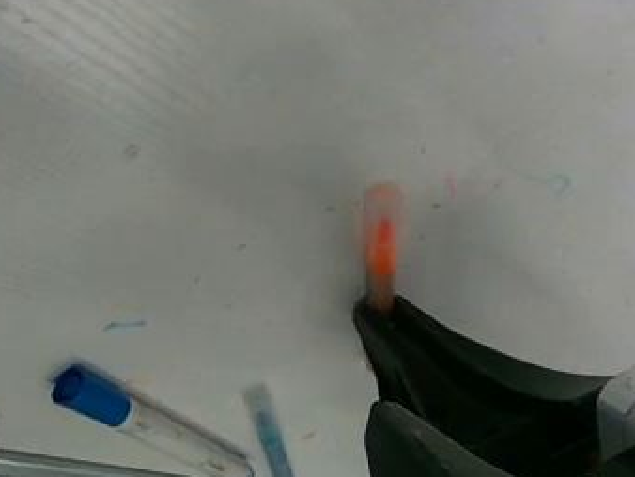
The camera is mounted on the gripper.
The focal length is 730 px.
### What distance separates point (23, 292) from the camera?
Depth: 23.8 cm.

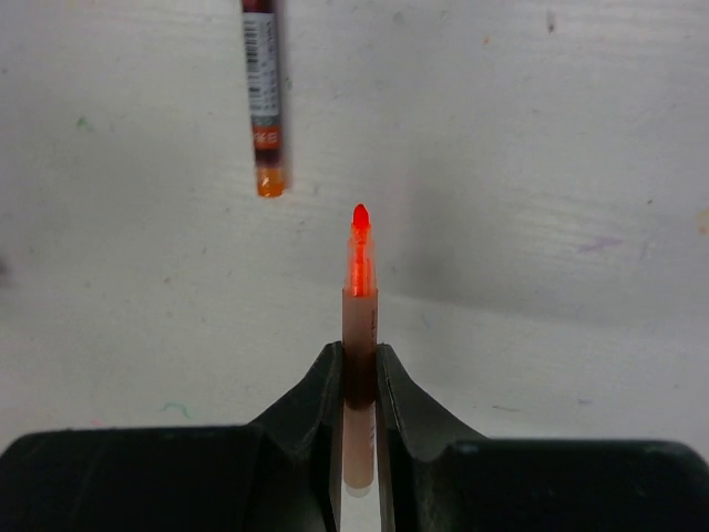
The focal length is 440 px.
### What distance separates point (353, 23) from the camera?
Depth: 13.2 cm.

